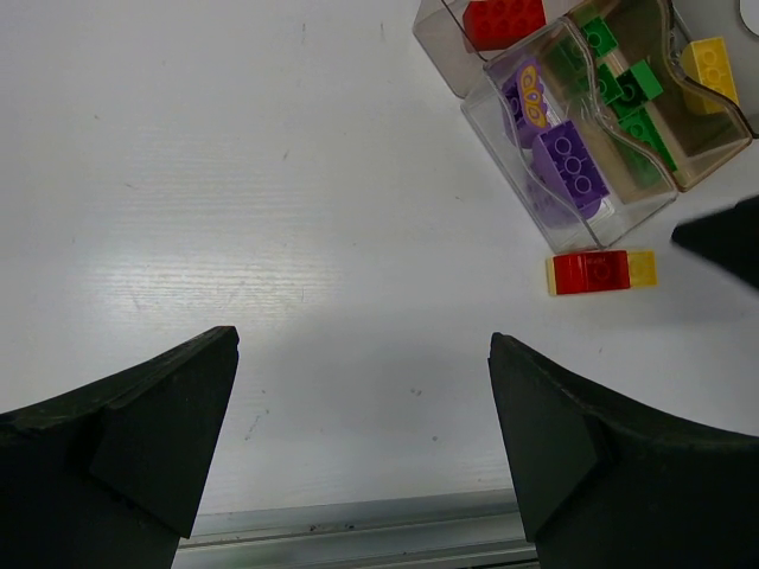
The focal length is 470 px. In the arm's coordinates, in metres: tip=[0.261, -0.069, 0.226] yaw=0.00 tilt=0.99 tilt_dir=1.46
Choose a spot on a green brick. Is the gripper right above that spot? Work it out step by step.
Green brick: pixel (599, 36)
Going straight down, the gripper lands at: (324, 336)
Error right in the picture ~ 0.221 m
Error up in the picture ~ 0.251 m
Picture right, in the arm's axes = (cos(yaw), sin(yaw)) = (cos(0.00), sin(0.00)) = (1.000, 0.000)
Picture up, in the arm's axes = (-sin(yaw), cos(yaw)) = (0.000, 1.000)
Move = error right * picture right + error up * picture up = 0.221 * (1.000, 0.000) + 0.251 * (0.000, 1.000) = (0.221, 0.251) m
New position = tip + move = (0.261, -0.069) + (0.221, 0.251) = (0.482, 0.182) m
Distance to move = sqrt(0.221**2 + 0.251**2) = 0.334 m
Lined up (within 0.02 m)? 0.334 >= 0.02, so no
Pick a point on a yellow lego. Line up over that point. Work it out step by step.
Yellow lego: pixel (705, 62)
Going straight down, the gripper lands at: (324, 336)
Error right in the picture ~ 0.321 m
Error up in the picture ~ 0.239 m
Picture right, in the arm's axes = (cos(yaw), sin(yaw)) = (cos(0.00), sin(0.00)) = (1.000, 0.000)
Picture up, in the arm's axes = (-sin(yaw), cos(yaw)) = (0.000, 1.000)
Move = error right * picture right + error up * picture up = 0.321 * (1.000, 0.000) + 0.239 * (0.000, 1.000) = (0.321, 0.239) m
New position = tip + move = (0.261, -0.069) + (0.321, 0.239) = (0.582, 0.170) m
Distance to move = sqrt(0.321**2 + 0.239**2) = 0.400 m
Lined up already (within 0.02 m)? 0.400 >= 0.02, so no
